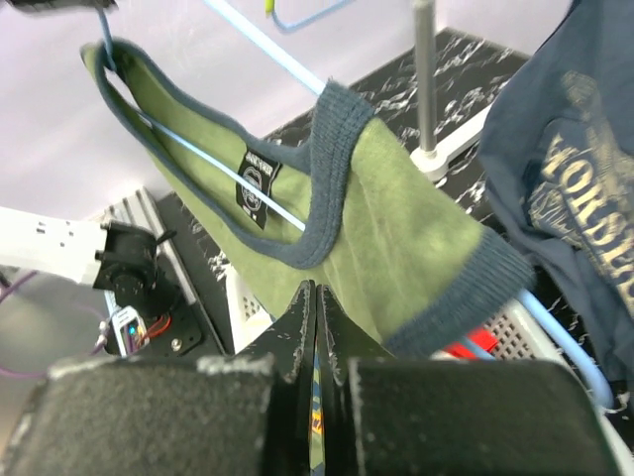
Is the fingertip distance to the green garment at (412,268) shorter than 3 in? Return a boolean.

True

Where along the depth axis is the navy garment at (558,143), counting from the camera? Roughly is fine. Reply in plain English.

Its depth is about 17 in.

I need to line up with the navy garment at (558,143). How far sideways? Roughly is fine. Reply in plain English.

Probably 11 in to the right.

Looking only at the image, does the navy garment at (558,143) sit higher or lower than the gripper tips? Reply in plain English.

In the image, the navy garment at (558,143) appears higher than the gripper tips.

